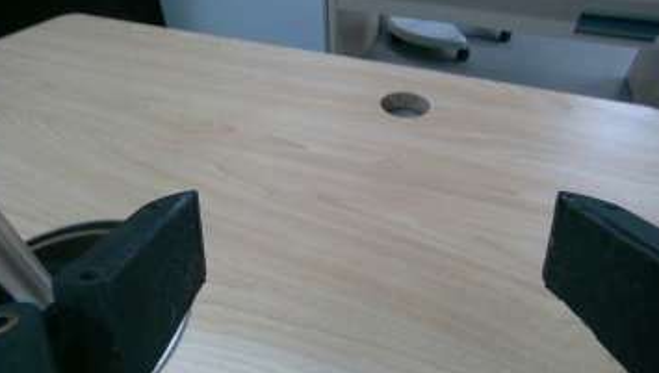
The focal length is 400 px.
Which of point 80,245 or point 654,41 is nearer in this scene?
point 80,245

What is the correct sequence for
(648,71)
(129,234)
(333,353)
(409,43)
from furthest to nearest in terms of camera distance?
(409,43), (648,71), (333,353), (129,234)

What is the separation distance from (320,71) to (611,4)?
1116mm

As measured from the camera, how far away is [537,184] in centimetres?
31.1

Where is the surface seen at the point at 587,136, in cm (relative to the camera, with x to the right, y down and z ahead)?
(23.4, -4.5, 35.7)

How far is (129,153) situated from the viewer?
1.154 ft

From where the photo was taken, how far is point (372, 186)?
1.026ft

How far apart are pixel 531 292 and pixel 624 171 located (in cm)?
16.2

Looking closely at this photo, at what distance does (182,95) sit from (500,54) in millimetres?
1838

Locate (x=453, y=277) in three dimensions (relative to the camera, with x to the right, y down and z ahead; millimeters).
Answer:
(77, 57, 249)

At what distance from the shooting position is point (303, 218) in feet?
0.950

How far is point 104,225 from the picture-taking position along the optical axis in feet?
0.915

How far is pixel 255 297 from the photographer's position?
241 mm

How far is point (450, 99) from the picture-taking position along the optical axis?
0.411 meters

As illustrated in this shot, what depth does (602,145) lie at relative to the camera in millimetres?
346

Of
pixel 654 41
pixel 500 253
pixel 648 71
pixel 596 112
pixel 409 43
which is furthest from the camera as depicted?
pixel 409 43

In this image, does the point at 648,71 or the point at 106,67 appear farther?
the point at 648,71

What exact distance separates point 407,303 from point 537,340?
0.236 ft

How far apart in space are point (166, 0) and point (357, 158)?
1.675 metres

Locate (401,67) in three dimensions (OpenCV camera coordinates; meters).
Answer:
(0.085, -0.138, 0.466)

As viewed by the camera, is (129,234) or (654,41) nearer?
(129,234)

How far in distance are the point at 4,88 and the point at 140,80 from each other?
143 millimetres

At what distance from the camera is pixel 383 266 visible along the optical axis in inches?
10.10
